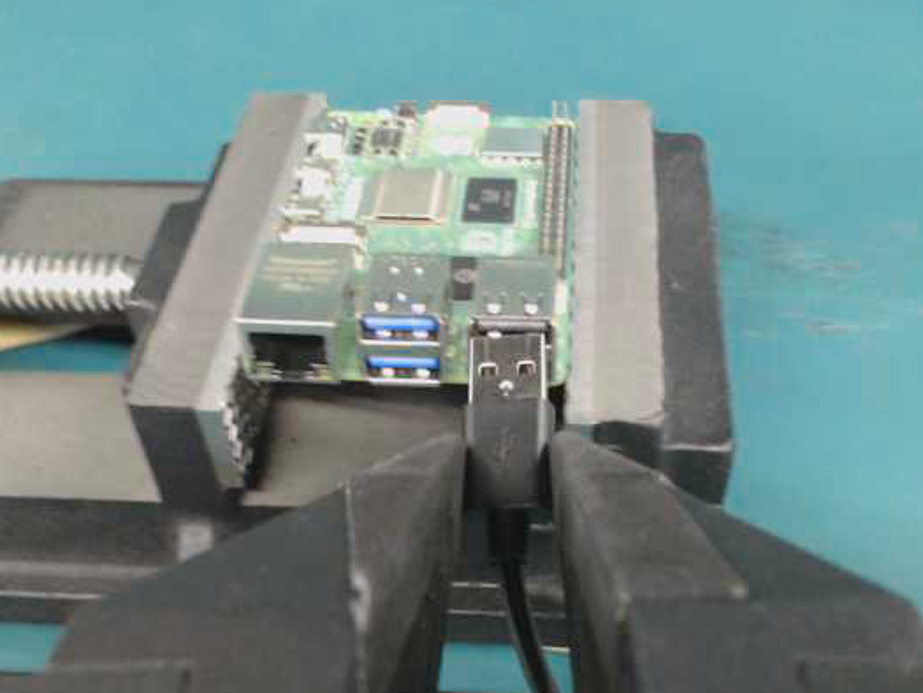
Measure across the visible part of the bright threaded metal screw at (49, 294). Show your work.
Actual size: about 1.3 cm
Edges: (49, 316), (51, 254)
Size in the image = sqrt((51 - 49)^2 + (316 - 254)^2) = 62 px
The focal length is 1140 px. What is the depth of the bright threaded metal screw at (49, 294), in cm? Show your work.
Distance from the camera = focal length * actual size / size in the image = 1140 * 1.3 / 62 = 23.9 cm
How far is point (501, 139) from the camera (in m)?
0.247
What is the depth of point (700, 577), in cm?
9.1
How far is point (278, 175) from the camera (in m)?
0.238
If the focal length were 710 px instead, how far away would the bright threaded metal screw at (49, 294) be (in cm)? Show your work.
Distance from the camera = focal length * actual size / size in the image = 710 * 1.3 / 62 = 14.9 cm
